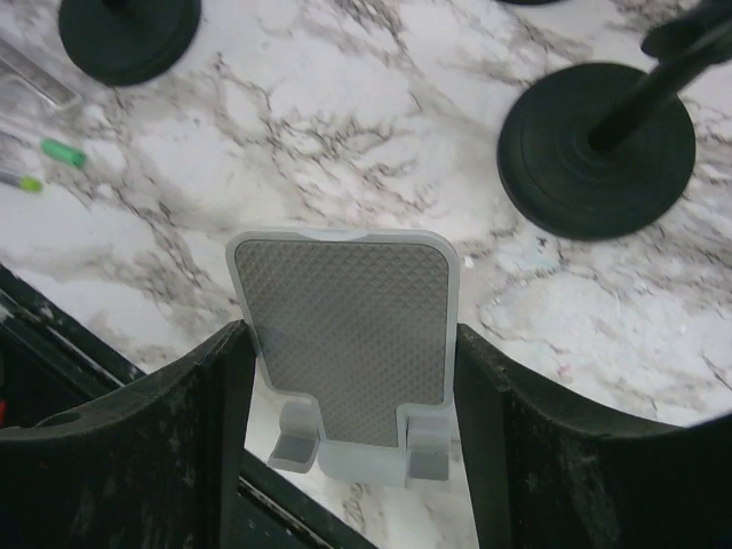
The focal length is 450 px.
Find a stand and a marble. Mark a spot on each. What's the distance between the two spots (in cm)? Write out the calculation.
Stand: at (122, 42), depth ~ 32.6 cm
Marble: at (321, 113), depth ~ 31.1 cm
Offset across the image ~ 15.9 cm
Depth offset = 32.6 - 31.1 = 1.5 cm
Straight-line distance = sqrt(offset across the image**2 + depth offset**2) = sqrt(15.9**2 + 1.5**2) = 16.0 cm
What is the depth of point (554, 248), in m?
0.275
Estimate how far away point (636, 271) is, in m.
0.265
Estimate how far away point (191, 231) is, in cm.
31.4
